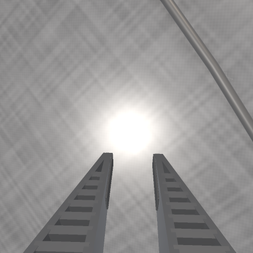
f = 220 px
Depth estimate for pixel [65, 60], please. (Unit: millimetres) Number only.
114

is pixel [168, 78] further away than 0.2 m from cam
no

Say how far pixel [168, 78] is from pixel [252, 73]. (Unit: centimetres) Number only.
3.4

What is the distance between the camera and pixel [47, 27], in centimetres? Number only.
11.6

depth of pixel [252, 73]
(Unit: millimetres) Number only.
90

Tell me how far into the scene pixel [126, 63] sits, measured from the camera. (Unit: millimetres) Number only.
105

